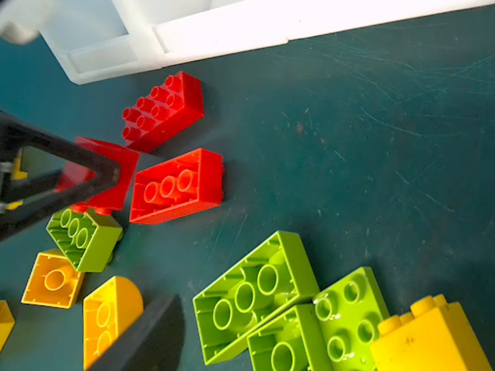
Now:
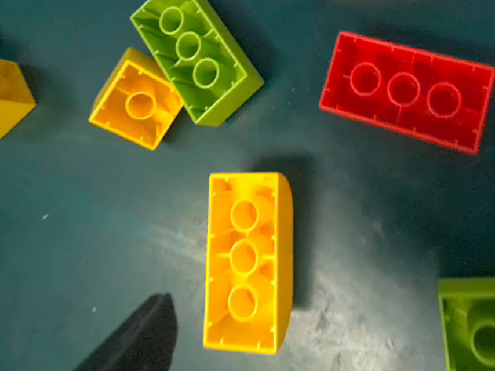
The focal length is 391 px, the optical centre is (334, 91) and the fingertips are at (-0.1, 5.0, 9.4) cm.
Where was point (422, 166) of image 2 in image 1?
[207, 229]
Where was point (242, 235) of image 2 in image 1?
[103, 329]
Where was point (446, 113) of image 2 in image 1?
[187, 187]
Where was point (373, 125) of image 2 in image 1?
[161, 217]
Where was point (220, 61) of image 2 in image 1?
[88, 226]
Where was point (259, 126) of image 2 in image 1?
[125, 257]
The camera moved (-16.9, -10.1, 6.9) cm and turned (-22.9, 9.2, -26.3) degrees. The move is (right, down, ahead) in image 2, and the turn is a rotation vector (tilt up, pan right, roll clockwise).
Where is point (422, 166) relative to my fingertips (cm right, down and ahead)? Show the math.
In image 1: (207, 229)
Lens distortion: small
Corrected for the turn = (207, 229) rotated by (22.9, -9.2, 26.3) degrees = (124, -11)
Disparity in x = 124 - 422 = -298 px
Pixels from centre = 124 - 334 = -210 px
Depth = (focal length * move right - pixels from centre * move ahead) / disparity = (391 * (-16.9) - (-210) * 6.9) / (-298) = (-6607.9 - (-1449)) / (-298) = -5158.9 / (-298) = 17.3 cm
Right of the camera: about 3.9 cm
Down from the camera: about 3.1 cm
Offset = (right, down, depth) - fingertips = (3.9, 3.1, 17.3) - (-0.1, 5.0, 9.4) = (4.0, -1.9, 7.9) cm
Between the fingers? no
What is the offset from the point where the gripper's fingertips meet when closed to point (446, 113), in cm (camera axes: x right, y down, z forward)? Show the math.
In image 1: (187, 187)
Lens distortion: small
Corrected for the turn = (187, 187) rotated by (22.9, -9.2, 26.3) degrees = (114, -64)
Disparity in x = 114 - 446 = -332 px
Pixels from centre = 114 - 334 = -220 px
Depth = (focal length * move right - pixels from centre * move ahead) / disparity = (391 * (-16.9) - (-220) * 6.9) / (-332) = (-6607.9 - (-1518)) / (-332) = -5089.9 / (-332) = 15.3 cm
Right of the camera = (x - centre x) * depth / focal length = (446 - 334) * 15.3 / 391 = 4.4 cm
Down from the camera = (y - centre y) * depth / focal length = (113 - 91) * 15.3 / 391 = 0.9 cm
Offset = (right, down, depth) - fingertips = (4.4, 0.9, 15.3) - (-0.1, 5.0, 9.4) = (4.5, -4.1, 5.9) cm
Between the fingers? no
